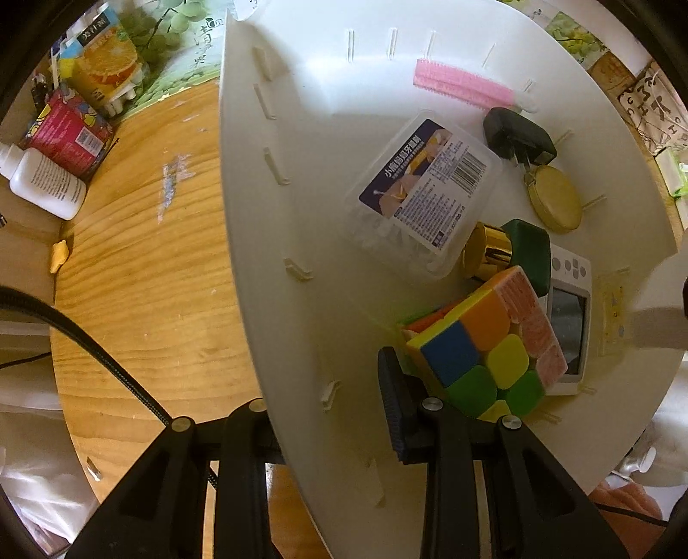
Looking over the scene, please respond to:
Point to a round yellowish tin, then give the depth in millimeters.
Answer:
(553, 200), 136 millimeters

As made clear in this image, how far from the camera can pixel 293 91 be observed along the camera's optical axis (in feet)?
0.52

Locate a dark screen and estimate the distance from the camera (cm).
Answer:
(568, 327), 11.3 cm

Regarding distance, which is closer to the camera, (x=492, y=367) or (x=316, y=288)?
(x=492, y=367)

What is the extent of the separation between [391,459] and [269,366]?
0.350 ft

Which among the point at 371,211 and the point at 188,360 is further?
the point at 188,360

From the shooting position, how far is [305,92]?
0.16 meters

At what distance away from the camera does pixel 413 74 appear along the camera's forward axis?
0.535 feet

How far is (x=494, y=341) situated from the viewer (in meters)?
0.08

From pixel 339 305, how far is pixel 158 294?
117 mm

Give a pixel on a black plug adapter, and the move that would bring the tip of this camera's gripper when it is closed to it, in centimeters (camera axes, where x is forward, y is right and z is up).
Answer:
[516,138], offset (0.2, 11.9, 13.8)

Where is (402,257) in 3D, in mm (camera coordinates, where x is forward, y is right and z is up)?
(111, 25, 13)

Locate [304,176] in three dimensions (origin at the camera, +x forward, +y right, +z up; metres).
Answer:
(0.147, -0.024, 0.067)

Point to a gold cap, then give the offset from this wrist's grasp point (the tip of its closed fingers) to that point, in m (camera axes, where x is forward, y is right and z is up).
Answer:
[486,251], offset (-0.021, 0.067, 0.052)

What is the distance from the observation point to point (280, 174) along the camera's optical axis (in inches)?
5.52

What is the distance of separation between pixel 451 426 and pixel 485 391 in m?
0.02

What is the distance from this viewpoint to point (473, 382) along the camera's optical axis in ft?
0.26

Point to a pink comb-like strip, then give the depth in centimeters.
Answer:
(460, 84), 14.3 centimeters

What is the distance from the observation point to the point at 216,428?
68 millimetres

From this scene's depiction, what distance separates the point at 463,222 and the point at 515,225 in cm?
3.0

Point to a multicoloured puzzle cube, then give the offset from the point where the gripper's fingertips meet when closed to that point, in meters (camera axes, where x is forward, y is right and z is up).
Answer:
(482, 344), offset (-0.048, 0.048, 0.015)

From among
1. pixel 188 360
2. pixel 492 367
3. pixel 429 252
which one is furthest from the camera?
pixel 188 360

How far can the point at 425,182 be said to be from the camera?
0.11 m
